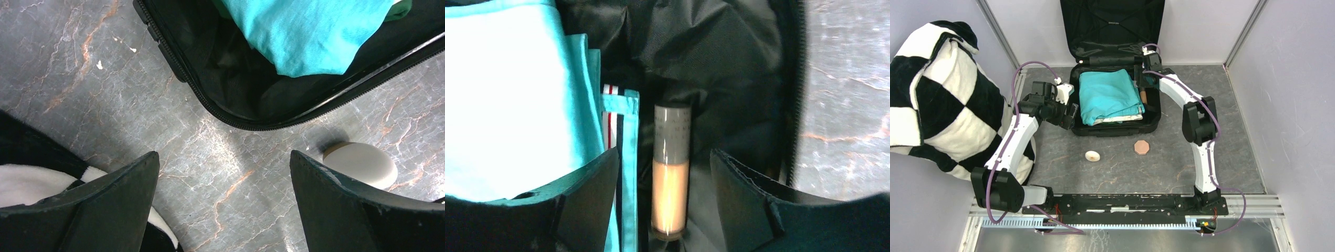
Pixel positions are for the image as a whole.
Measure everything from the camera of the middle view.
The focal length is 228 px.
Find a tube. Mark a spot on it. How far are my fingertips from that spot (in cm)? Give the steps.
Where the fingertips would meet: pixel (664, 152), depth ≈ 15.0 cm
Tube: pixel (670, 194), depth ≈ 18.1 cm
Forward = object depth − fingertip depth = 18.1 − 15.0 = 3.1 cm
Right of the fingertips ≈ 0.5 cm
Down from the fingertips ≈ 3.7 cm
Total distance = √(forward² + right² + down²) = √(3.1² + 0.5² + 3.7²) = 4.9 cm
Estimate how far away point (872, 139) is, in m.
0.209
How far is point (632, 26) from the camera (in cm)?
16.4
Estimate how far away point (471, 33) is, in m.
0.137
